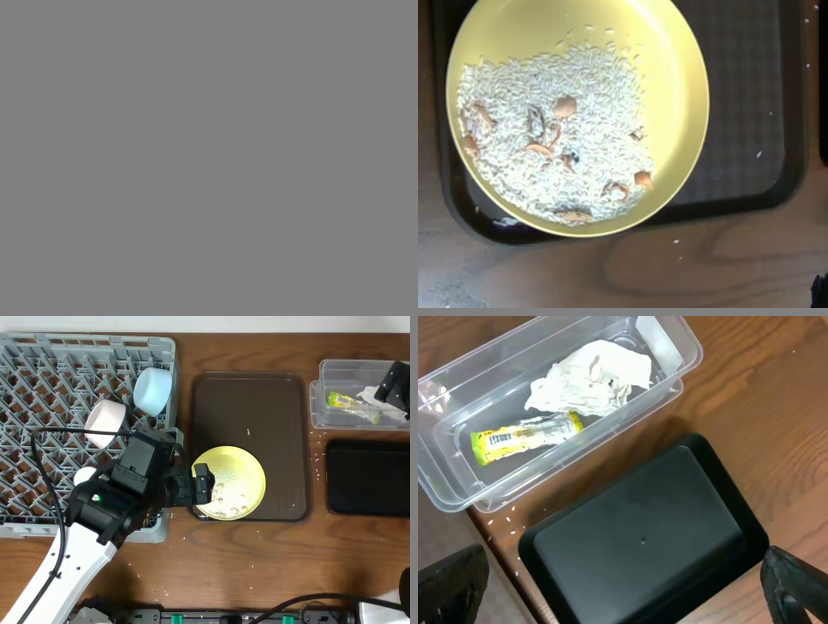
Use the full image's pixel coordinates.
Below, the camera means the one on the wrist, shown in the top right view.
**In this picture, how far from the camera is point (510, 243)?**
27.1 cm

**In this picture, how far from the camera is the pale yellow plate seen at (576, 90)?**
29.4 cm

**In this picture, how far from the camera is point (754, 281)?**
38.1 cm

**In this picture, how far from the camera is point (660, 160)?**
32.5 cm

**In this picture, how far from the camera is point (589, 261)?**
31.2 cm

